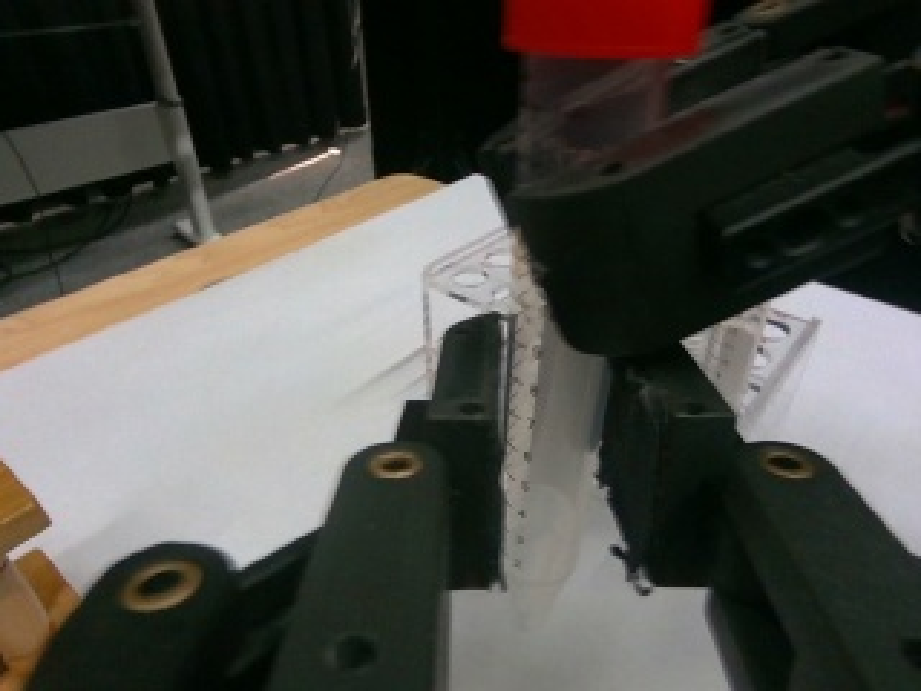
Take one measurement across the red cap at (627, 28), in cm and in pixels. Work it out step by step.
Physical size ≈ 2.0 cm
Edge pixels: (505, 28), (700, 28)
Size in pixels = 700 - 505 = 195 px
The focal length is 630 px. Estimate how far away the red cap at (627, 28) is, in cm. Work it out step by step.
Depth = focal length · physical size / size in pixels = 630 · 2.0 / 195 = 6.5 cm
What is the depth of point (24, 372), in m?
0.331
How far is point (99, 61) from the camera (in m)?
1.736
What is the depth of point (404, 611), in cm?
5.1
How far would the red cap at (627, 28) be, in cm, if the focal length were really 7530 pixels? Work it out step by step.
Depth = focal length · physical size / size in pixels = 7530 · 2.0 / 195 = 77.2 cm
